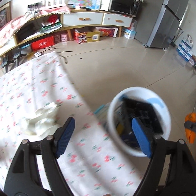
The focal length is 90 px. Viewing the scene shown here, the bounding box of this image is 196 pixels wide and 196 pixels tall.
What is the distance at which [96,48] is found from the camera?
2.921 feet

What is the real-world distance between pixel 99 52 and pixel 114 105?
2.674ft

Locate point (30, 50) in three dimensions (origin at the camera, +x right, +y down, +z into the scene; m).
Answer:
(-0.788, -0.524, 0.746)

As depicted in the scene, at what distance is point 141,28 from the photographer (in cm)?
101.7

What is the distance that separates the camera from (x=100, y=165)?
136 millimetres

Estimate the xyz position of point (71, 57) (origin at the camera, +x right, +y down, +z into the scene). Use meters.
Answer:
(-0.248, -0.368, 0.770)

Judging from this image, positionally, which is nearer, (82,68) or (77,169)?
(77,169)

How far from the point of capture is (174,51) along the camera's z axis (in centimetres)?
161.4

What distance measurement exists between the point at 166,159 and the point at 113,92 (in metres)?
0.629

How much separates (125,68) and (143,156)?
0.740 metres

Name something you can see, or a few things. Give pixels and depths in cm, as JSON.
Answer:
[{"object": "crumpled white tissue", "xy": [42, 119], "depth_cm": 12.4}, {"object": "cherry-print cloth", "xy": [24, 93], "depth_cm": 18.3}]

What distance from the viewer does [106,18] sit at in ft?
2.698

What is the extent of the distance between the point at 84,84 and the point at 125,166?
557 millimetres

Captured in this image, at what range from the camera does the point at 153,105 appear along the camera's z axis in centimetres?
26.2

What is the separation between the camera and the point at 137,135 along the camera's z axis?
8.9 cm

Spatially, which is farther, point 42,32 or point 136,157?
point 42,32

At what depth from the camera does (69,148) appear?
14.4 cm

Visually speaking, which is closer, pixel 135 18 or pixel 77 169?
pixel 77 169
